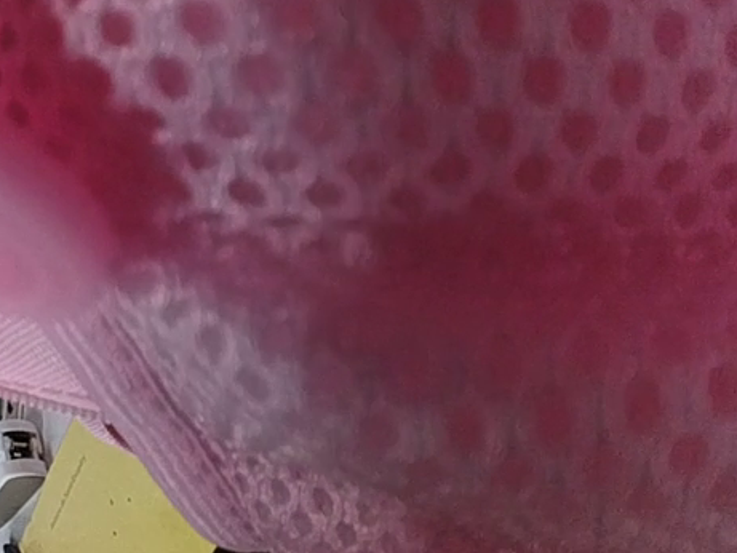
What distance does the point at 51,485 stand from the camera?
0.773 ft

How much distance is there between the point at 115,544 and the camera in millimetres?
201

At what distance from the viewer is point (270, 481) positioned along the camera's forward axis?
2.24 inches

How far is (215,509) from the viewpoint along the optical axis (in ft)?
0.198

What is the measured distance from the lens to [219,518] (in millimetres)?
61

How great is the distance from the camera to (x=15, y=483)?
247 millimetres
